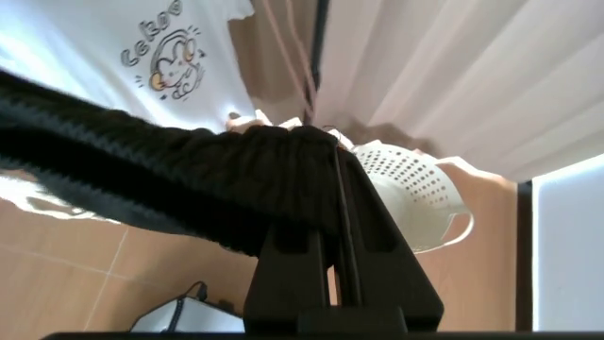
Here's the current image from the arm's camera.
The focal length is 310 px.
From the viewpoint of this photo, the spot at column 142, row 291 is 1.23 metres away.
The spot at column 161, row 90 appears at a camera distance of 0.74 metres.
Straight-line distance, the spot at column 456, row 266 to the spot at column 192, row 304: 1.08 metres.
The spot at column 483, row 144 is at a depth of 1.21 metres.
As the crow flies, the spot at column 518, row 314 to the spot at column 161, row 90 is 1.56 metres.
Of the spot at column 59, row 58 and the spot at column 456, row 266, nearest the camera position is the spot at column 59, row 58.
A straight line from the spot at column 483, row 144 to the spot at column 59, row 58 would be 1.33 metres long.
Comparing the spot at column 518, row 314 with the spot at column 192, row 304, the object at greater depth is the spot at column 518, row 314.
